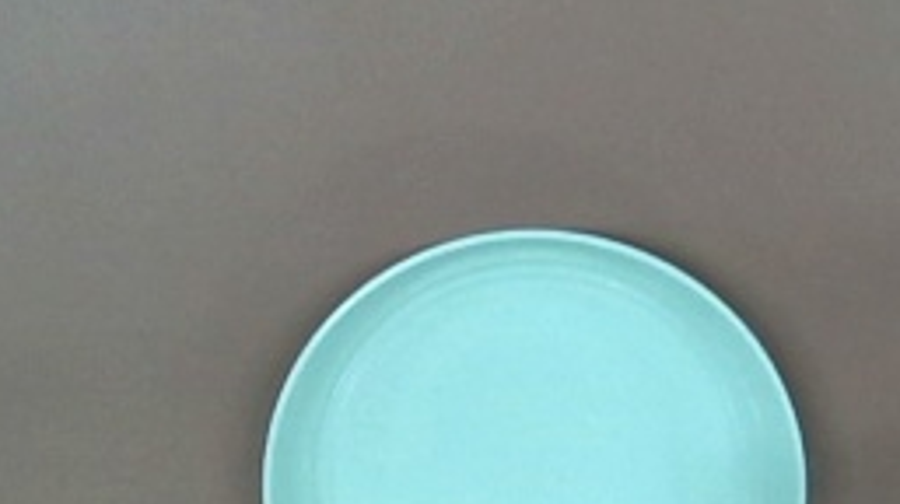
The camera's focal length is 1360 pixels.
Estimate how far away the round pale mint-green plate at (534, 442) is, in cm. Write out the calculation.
True size ≈ 19.7 cm
Edges: (264, 488), (803, 488)
Apparent size = 803 - 264 = 539 px
Distance from the camera = focal length × true size / apparent size = 1360 × 19.7 / 539 = 49.7 cm
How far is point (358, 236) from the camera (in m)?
0.50
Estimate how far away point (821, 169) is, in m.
0.49
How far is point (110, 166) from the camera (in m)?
0.49
